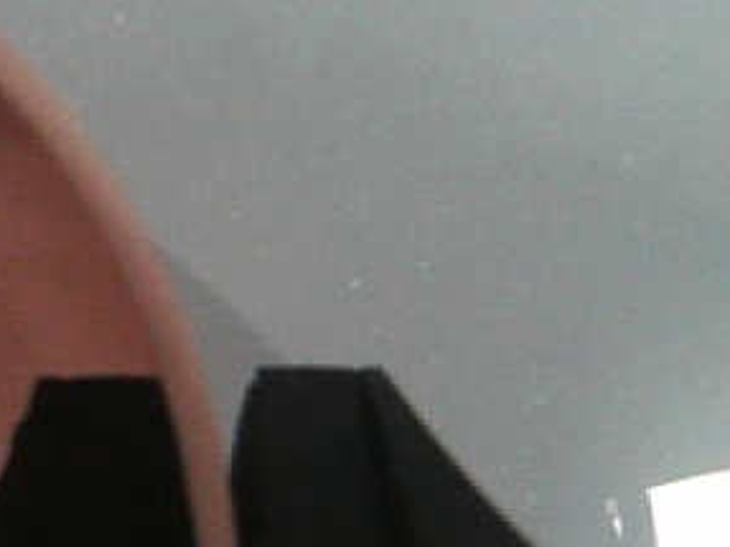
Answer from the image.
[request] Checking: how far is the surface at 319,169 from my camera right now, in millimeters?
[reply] 151 mm
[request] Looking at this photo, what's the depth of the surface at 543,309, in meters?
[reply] 0.153 m
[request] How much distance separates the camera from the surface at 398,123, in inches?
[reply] 5.9 in
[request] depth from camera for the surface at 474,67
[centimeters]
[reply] 14.9 cm
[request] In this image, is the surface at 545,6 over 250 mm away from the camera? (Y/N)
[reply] N
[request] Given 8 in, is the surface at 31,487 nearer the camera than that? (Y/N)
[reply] Y
